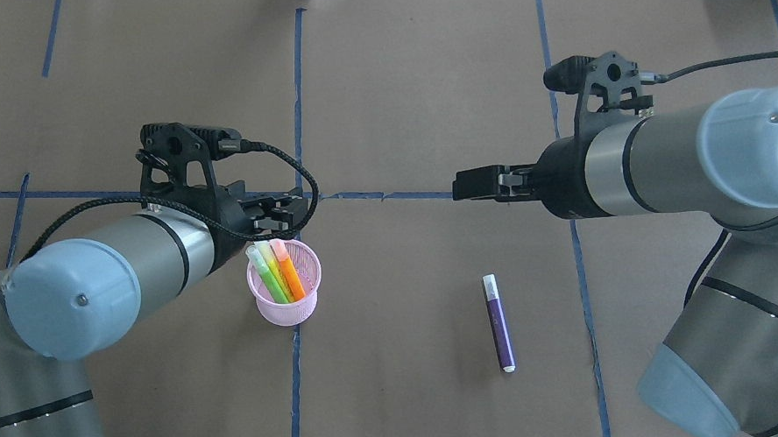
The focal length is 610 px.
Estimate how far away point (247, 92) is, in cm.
96.2
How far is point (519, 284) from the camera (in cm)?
85.4
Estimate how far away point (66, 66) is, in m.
0.97
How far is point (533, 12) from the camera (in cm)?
102.1
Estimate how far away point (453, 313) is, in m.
0.83
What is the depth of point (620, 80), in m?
0.52
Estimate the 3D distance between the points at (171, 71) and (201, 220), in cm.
56.7
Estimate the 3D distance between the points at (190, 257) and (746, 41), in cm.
102.0
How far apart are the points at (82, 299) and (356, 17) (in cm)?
80.2
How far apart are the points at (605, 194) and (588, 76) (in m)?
0.10
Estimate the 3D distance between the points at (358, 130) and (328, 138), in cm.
4.7
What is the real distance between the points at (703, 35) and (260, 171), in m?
0.77
